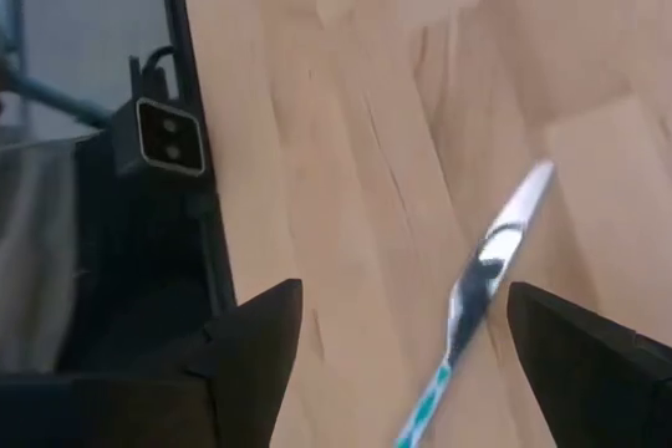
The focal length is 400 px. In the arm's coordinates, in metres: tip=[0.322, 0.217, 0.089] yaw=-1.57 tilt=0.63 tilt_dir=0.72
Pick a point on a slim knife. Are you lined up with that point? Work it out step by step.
Slim knife: at (485, 280)
Where the gripper would land if lowered straight down: (483, 282)
Gap right in the picture: about 0.001 m
Gap up in the picture: about 0.001 m
Picture right, in the arm's axes = (cos(yaw), sin(yaw)) = (cos(-1.57), sin(-1.57)) = (0.001, -1.000)
Picture up, in the arm's axes = (-sin(yaw), cos(yaw)) = (1.000, 0.001)
Move = gap right * picture right + gap up * picture up = 0.001 * (0.001, -1.000) + 0.001 * (1.000, 0.001) = (0.001, -0.001) m
Goal = tip + move = (0.322, 0.217) + (0.001, -0.001) = (0.323, 0.216) m
Length of the move = sqrt(0.001^2 + (-0.001)^2) = 0.001 m
Lined up (within 0.02 m)? 0.001 < 0.02, so yes
